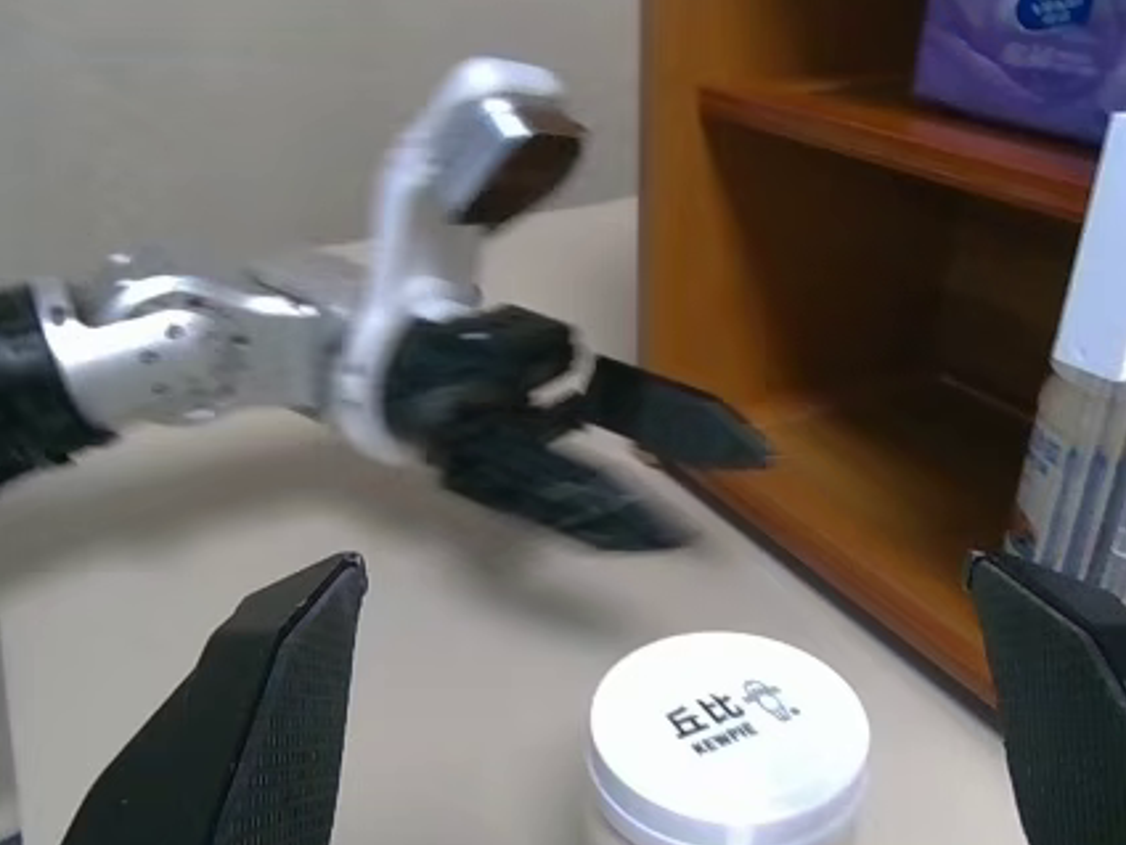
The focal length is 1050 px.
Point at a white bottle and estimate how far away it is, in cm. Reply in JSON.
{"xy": [729, 740], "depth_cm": 20.6}
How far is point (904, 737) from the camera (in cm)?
32.7
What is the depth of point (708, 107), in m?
0.386
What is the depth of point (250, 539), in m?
0.428
